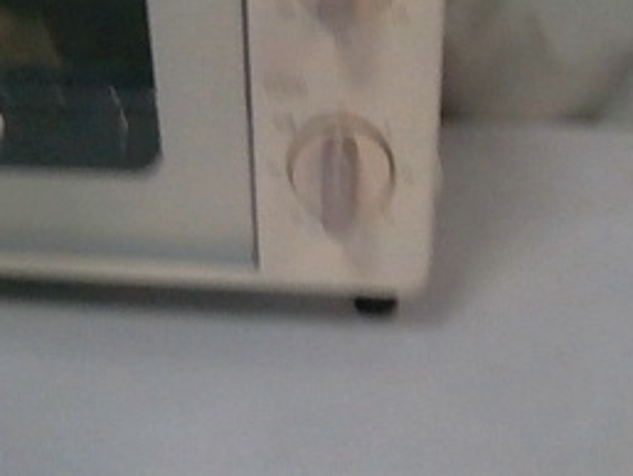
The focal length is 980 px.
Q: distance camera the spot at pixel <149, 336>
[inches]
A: 15.2 inches
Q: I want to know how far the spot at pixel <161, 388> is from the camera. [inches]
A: 14.2 inches
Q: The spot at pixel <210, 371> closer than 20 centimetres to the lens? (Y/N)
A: N
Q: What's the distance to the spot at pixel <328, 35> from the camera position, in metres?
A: 0.313 metres
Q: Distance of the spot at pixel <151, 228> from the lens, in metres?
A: 0.364 metres
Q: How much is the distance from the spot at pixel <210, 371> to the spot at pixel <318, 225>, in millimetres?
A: 70 millimetres
